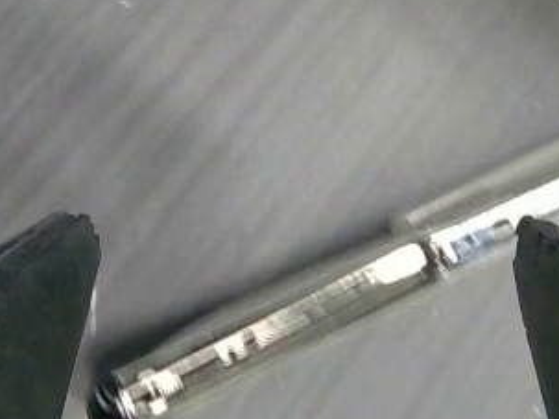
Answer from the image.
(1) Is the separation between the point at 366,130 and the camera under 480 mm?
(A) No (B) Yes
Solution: B
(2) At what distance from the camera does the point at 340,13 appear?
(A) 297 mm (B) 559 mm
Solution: A
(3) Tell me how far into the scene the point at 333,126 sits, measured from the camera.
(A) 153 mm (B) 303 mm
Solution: B
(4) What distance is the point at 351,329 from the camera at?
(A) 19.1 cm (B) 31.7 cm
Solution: B
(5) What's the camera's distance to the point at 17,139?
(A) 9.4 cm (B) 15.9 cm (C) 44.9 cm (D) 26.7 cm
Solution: D
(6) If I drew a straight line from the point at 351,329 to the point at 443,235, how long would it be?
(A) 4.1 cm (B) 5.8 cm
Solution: B
